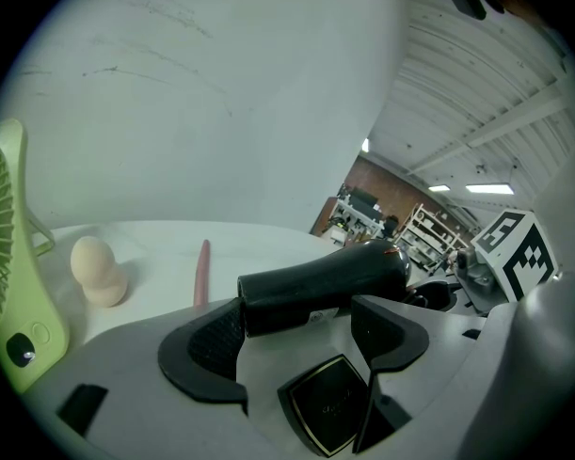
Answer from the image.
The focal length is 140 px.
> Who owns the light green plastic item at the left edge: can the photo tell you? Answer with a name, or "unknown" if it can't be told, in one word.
Unknown
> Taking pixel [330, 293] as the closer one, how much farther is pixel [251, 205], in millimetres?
roughly 297 mm
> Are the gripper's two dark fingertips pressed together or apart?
The two dark fingertips are apart, with a gap between them.
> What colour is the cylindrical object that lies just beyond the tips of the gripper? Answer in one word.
Black
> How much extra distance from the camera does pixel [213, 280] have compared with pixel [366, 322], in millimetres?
roughly 55 mm
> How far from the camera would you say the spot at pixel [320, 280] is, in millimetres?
roughly 110 mm
